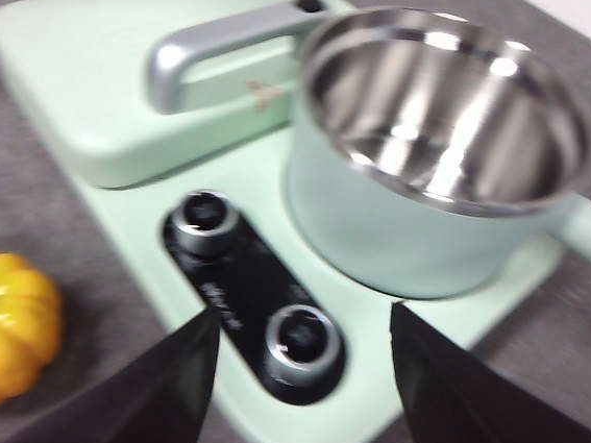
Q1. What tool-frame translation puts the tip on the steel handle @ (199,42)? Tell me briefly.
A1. 59 mm to the left, 63 mm up and 175 mm forward, gripper frame.

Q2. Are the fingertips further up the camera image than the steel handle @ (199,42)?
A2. No.

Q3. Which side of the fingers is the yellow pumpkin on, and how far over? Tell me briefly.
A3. 146 mm to the left, approximately.

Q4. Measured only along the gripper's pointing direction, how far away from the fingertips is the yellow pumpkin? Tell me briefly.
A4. I'd say 95 mm.

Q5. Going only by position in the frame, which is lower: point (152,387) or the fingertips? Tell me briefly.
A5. Point (152,387) is lower in the frame.

